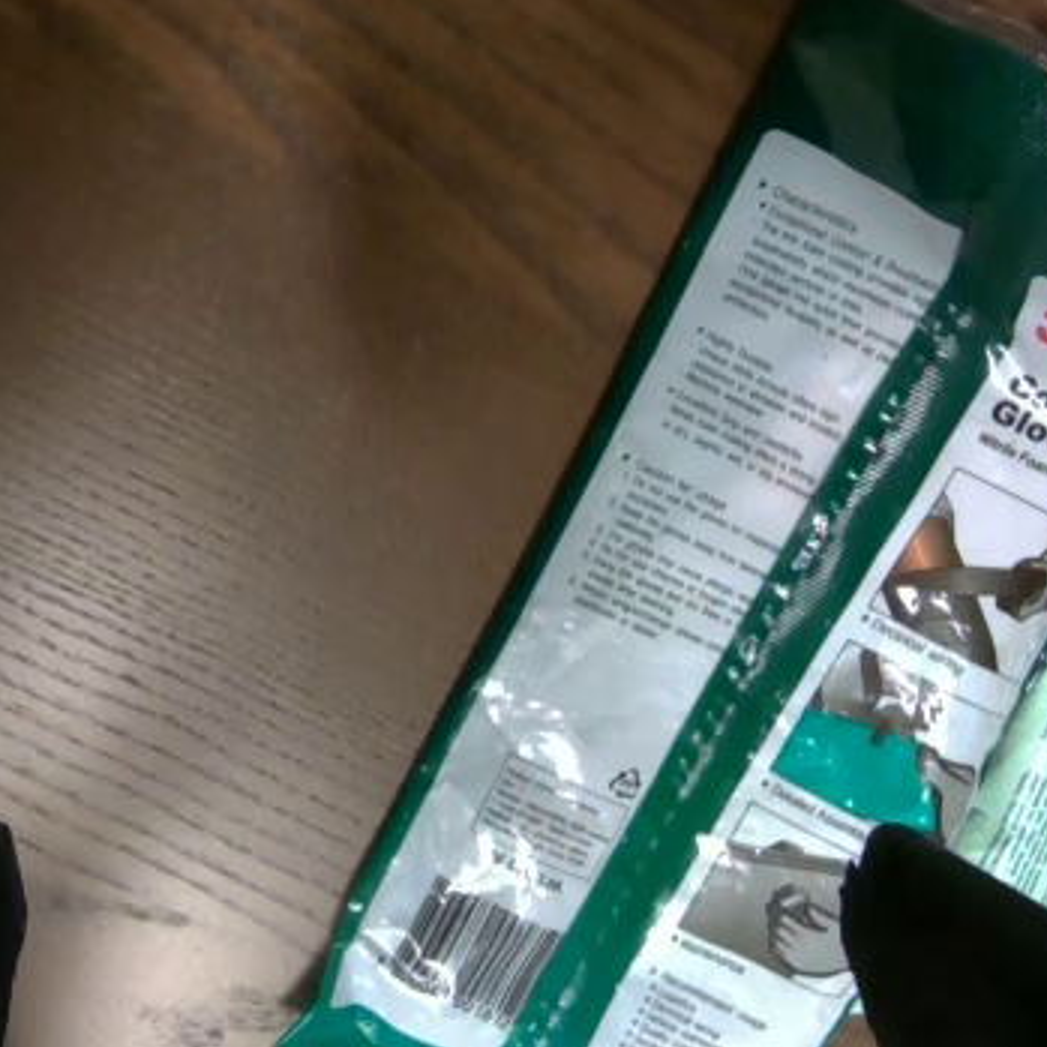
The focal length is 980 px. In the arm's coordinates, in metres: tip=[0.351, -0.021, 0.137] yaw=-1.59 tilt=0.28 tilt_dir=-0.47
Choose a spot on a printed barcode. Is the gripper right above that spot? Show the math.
Printed barcode: at (475, 952)
Where the gripper would land: (348, 550)
Gap right in the image ~ 0.032 m
Gap up in the image ~ -0.104 m
Image right, in the arm's axes = (cos(yaw), sin(yaw)) = (cos(-1.59), sin(-1.59)) = (-0.019, -1.000)
Image up, in the arm's axes = (-sin(yaw), cos(yaw)) = (1.000, -0.019)
Move = gap right * image right + gap up * image up = 0.032 * (-0.019, -1.000) + (-0.104) * (1.000, -0.019) = (-0.105, -0.030) m
Goal = tip + move = (0.351, -0.021) + (-0.105, -0.030) = (0.246, -0.051) m
Length of the move = sqrt((-0.105)**2 + (-0.030)**2) = 0.109 m
Lined up (within 0.02 m)? 0.109 >= 0.02, so no
